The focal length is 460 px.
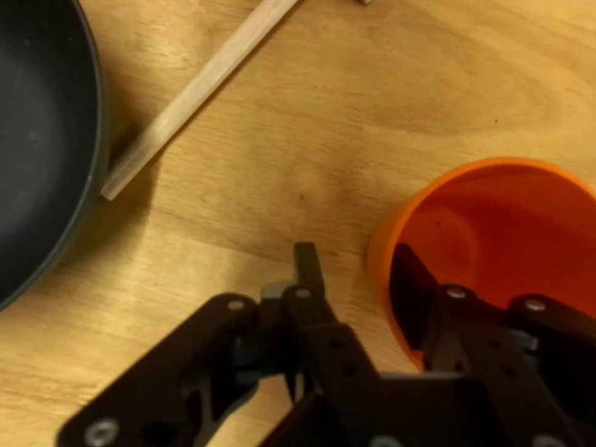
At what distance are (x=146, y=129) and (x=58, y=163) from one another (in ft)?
0.148

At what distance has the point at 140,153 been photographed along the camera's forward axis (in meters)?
0.208

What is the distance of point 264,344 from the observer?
0.117 metres

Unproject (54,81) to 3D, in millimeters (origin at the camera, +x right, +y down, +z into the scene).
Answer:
(-111, -65, 202)

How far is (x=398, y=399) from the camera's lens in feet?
0.291

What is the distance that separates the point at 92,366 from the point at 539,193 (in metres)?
0.207

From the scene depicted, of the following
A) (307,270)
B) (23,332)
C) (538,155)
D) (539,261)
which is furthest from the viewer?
(538,155)

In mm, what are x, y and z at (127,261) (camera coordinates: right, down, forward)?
(-83, 18, 217)

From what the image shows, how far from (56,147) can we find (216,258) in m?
0.092

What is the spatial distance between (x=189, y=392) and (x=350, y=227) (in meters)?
0.148

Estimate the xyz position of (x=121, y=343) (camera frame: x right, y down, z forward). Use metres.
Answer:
(-0.085, 0.058, 0.216)

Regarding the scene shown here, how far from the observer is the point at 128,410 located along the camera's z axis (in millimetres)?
82

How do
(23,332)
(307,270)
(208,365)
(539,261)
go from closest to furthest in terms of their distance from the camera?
(208,365) < (307,270) < (539,261) < (23,332)

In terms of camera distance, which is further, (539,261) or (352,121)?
(352,121)

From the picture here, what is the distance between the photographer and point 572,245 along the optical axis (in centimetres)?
17.1

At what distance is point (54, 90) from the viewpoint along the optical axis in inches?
8.06

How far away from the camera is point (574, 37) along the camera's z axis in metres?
0.240

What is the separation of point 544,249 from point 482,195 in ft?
0.104

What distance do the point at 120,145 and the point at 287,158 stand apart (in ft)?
0.269

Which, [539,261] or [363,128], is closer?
[539,261]

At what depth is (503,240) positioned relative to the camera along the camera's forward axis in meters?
0.206

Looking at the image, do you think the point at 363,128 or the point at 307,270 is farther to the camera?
the point at 363,128

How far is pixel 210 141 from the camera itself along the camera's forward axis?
222 millimetres
